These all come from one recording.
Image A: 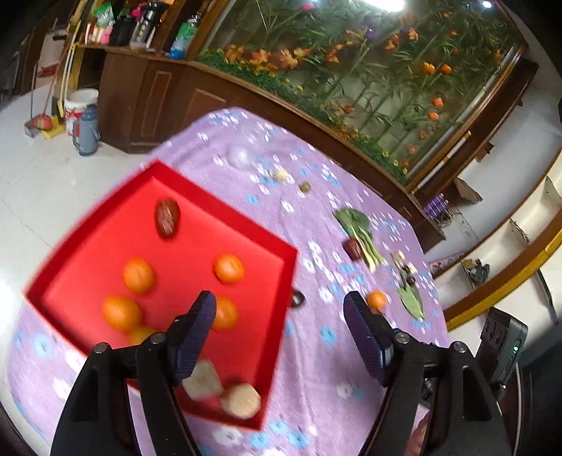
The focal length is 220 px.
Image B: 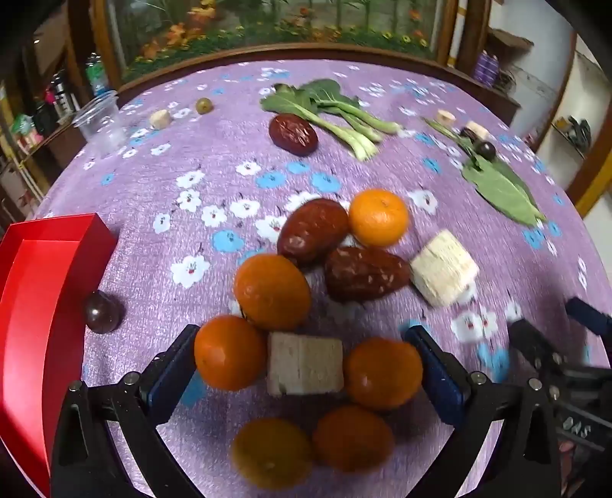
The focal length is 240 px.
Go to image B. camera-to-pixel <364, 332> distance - 4.5 in
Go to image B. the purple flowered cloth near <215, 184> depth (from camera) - 6.8 in
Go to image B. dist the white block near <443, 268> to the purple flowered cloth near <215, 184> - 6.7 in
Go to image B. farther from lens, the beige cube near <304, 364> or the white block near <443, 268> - the white block
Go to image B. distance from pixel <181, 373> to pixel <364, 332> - 3.5 in
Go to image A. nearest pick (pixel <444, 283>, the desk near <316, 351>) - the desk near <316, 351>
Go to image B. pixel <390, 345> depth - 3.3 in
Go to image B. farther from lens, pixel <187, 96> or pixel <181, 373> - pixel <187, 96>
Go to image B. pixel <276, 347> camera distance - 3.3 in
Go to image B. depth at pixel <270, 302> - 3.6 in
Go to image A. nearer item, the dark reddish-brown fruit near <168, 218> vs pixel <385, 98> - the dark reddish-brown fruit near <168, 218>
